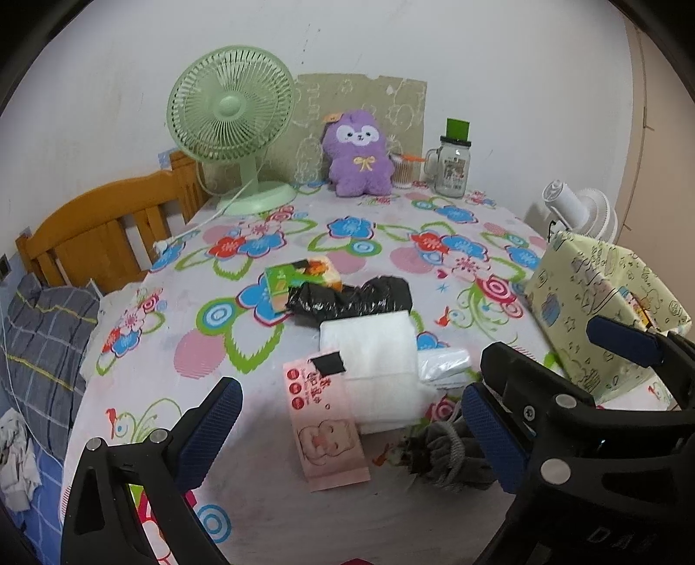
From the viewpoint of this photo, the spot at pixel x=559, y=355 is twenty centimetres away.
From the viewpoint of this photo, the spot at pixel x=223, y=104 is twenty-nine centimetres away.
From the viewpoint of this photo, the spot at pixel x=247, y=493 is thirteen centimetres away.
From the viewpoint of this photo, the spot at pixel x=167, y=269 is thirty-two centimetres away.
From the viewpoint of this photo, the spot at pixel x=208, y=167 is fifty-four centimetres away.
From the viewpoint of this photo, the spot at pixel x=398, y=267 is thirty-two centimetres away.
